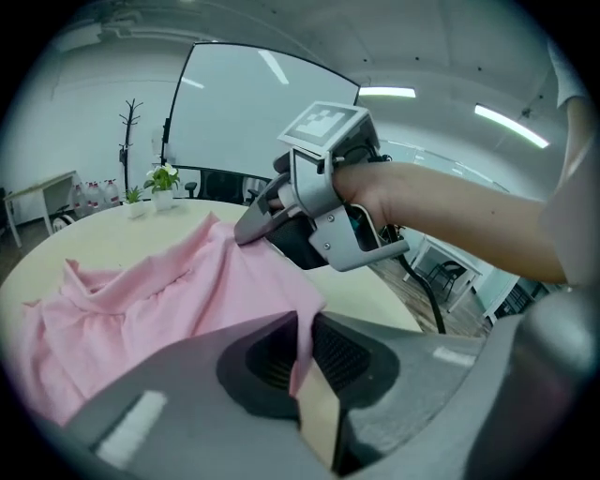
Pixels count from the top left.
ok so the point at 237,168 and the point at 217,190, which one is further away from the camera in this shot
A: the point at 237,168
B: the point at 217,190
B
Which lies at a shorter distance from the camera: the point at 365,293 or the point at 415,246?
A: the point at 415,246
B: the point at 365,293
B
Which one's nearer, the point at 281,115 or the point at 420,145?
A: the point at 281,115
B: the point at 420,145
A
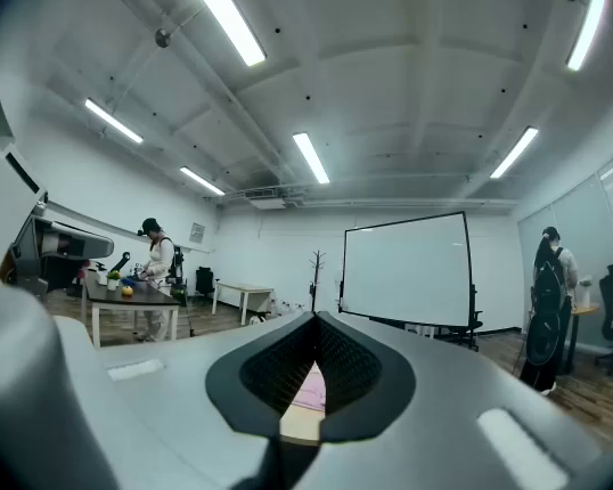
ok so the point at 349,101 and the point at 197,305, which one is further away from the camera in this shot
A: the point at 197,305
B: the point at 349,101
A
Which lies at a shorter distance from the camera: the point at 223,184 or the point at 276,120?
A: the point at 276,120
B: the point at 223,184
A
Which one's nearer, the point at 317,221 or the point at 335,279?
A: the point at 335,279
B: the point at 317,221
A
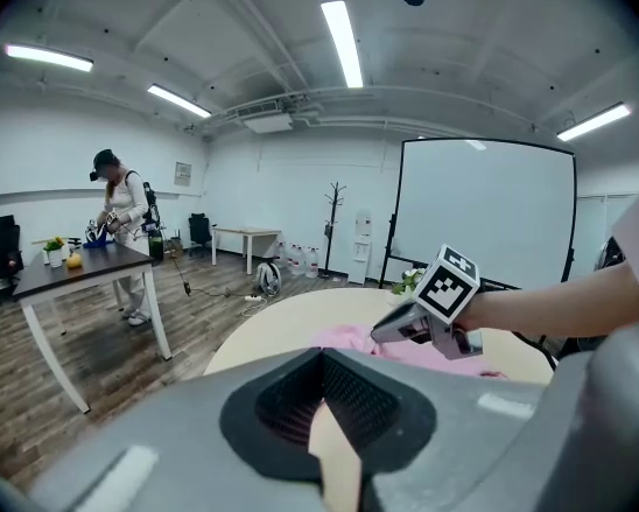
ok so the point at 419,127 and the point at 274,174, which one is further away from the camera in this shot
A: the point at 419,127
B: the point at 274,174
B
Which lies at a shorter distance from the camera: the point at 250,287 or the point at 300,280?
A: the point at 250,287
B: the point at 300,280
A
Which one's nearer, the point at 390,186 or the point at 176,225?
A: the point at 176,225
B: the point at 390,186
B
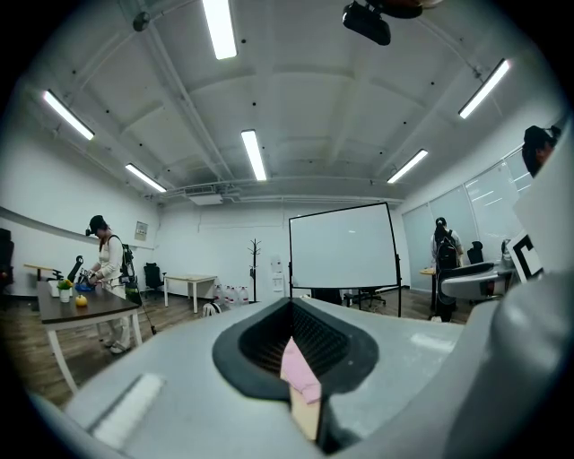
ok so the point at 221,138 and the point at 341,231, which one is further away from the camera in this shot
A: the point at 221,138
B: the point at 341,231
A
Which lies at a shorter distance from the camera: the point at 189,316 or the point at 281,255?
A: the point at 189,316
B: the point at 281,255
A
